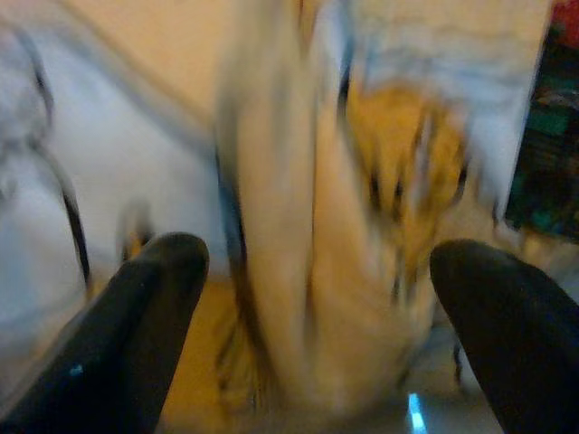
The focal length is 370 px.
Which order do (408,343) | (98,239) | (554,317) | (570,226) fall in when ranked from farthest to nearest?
1. (570,226)
2. (408,343)
3. (98,239)
4. (554,317)

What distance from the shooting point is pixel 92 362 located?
0.055 metres

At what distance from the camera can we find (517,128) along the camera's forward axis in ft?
0.863

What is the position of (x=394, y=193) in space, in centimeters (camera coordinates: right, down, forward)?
(7.0, -1.4, 24.5)

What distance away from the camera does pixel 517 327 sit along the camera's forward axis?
0.225 feet

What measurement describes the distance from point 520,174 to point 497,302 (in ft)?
0.785

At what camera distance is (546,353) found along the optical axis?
6.2cm

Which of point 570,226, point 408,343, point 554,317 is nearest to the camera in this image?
point 554,317

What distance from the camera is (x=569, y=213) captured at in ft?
0.881

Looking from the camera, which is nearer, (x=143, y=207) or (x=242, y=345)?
(x=143, y=207)

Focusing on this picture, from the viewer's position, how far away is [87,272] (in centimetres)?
20.2

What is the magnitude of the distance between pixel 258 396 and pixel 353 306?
10.1cm

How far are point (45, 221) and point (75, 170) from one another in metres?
0.034

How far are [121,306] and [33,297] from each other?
18.4 centimetres

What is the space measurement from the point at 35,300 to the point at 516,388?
23.2 cm

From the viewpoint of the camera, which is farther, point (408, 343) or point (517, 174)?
point (517, 174)

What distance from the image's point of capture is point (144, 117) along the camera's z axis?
0.679 ft

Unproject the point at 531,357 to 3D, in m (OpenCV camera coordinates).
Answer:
(0.044, 0.026, 0.065)

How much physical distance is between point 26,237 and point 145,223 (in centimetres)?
7.2

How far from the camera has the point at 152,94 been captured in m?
0.210

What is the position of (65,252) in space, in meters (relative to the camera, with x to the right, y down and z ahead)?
(-0.126, 0.021, 0.204)

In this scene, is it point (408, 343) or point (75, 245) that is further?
point (408, 343)

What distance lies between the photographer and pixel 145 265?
0.254 feet
